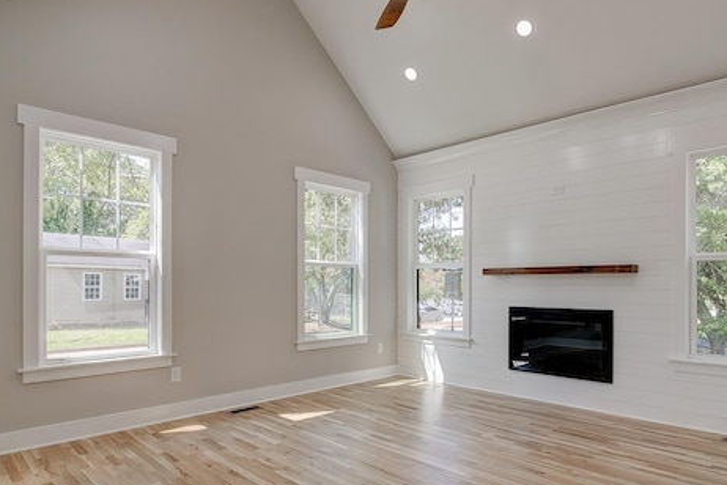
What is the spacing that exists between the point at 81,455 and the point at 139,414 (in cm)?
75

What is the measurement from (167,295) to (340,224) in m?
2.29

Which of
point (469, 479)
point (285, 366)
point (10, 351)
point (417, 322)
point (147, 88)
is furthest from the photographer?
point (417, 322)

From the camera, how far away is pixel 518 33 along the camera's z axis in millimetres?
4589

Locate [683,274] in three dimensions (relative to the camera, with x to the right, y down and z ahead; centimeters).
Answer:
(272, 28, 415)

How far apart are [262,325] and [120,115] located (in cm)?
229

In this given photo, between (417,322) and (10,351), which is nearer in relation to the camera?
(10,351)

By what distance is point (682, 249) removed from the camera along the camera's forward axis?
4.17 metres

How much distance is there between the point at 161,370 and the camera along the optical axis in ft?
14.7

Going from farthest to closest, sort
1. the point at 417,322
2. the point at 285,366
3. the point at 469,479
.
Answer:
the point at 417,322, the point at 285,366, the point at 469,479

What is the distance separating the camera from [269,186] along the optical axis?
5.37m

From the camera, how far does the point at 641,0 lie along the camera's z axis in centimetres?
387

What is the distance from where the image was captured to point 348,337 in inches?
236

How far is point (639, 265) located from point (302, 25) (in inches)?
169

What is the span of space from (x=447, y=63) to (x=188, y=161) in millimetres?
2727

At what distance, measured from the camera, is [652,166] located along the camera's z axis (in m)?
4.42

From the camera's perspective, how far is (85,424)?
13.2 ft

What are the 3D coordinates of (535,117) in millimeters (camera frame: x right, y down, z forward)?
(1774, -1273, 5201)

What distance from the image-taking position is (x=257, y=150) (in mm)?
5286

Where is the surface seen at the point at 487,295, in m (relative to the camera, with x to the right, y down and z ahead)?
(1.40, 0.60, 5.62)

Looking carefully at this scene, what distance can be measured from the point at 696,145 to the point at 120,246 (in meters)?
4.92

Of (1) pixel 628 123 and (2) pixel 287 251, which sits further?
(2) pixel 287 251
